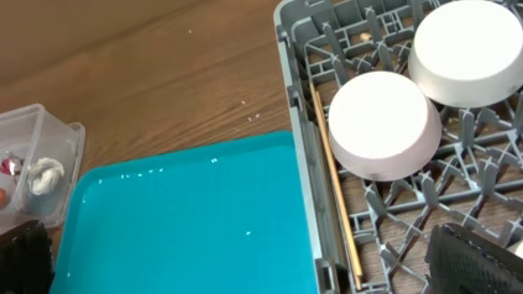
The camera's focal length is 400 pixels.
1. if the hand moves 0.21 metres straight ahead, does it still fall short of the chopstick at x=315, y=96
Yes
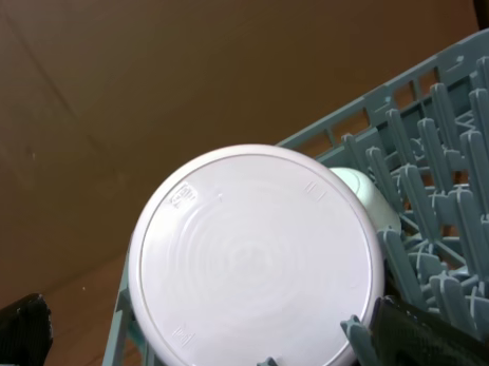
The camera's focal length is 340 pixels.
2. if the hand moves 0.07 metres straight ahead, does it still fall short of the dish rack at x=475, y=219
Yes
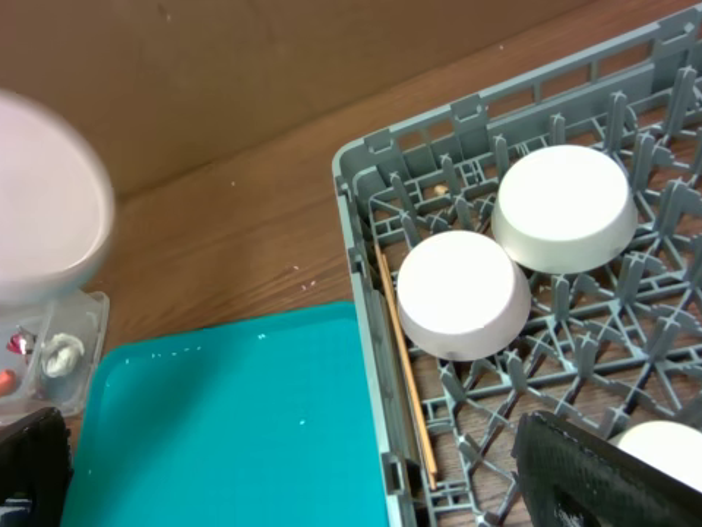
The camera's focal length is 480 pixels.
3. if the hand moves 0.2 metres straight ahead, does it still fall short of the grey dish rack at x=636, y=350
Yes
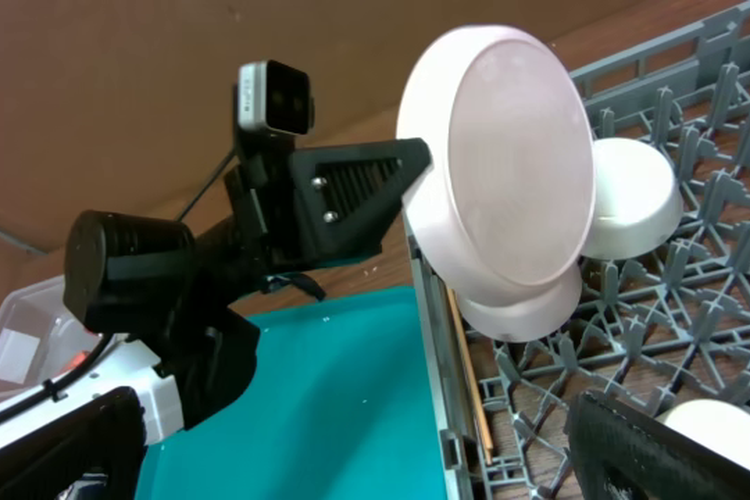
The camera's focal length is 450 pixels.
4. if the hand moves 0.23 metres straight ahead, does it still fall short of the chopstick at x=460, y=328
Yes
